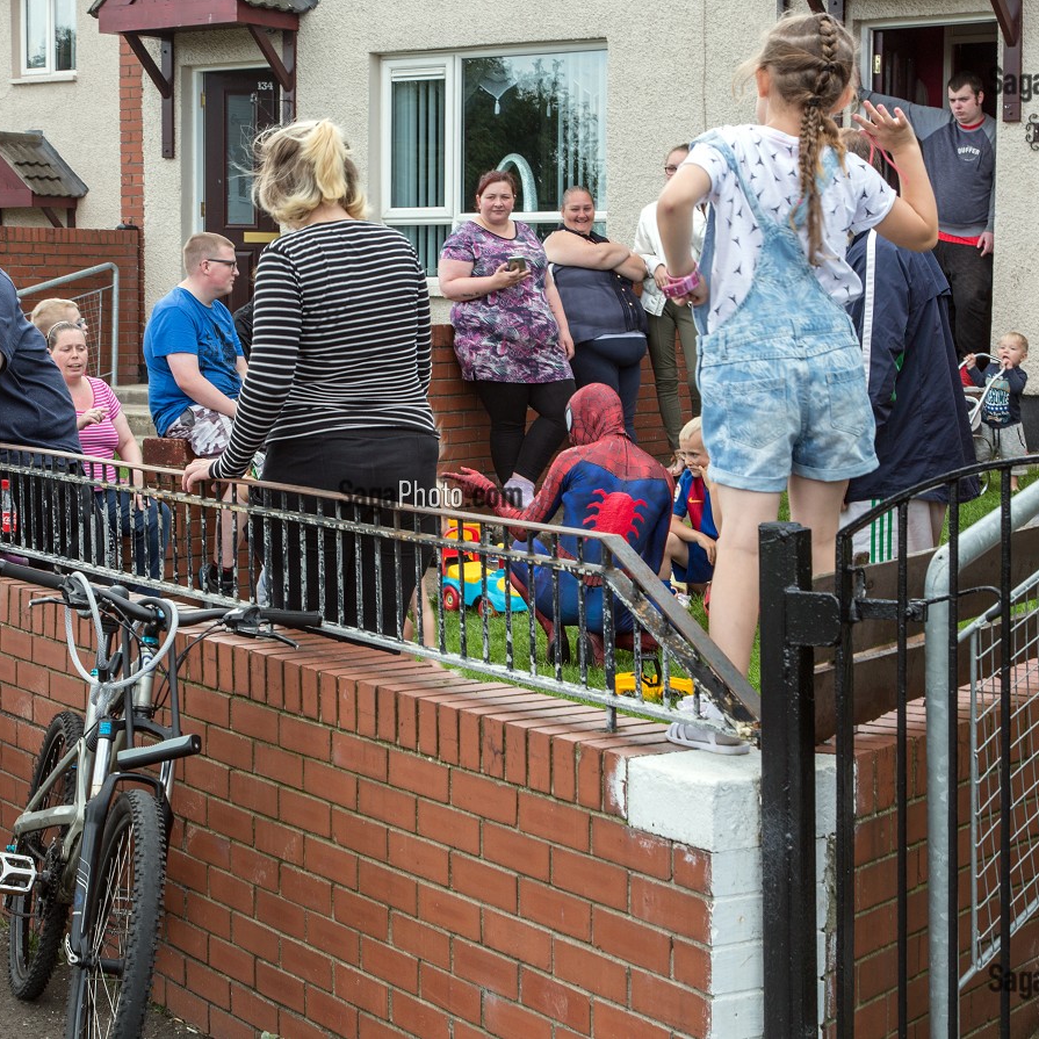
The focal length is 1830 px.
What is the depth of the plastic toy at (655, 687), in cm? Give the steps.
Edge pixels: (614, 683), (694, 692)
True size ~ 19.3 cm
Size in pixels = sqrt((694 - 614)**2 + (692 - 683)**2) = 81 px
Depth = focal length * true size / size in pixels = 1830 * 19.3 / 81 = 436.0 cm
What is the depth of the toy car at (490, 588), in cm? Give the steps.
Edge pixels: (441, 602), (527, 604)
True size ~ 21.6 cm
Size in pixels = sqrt((527 - 441)**2 + (604 - 602)**2) = 86 px
Depth = focal length * true size / size in pixels = 1830 * 21.6 / 86 = 459.6 cm
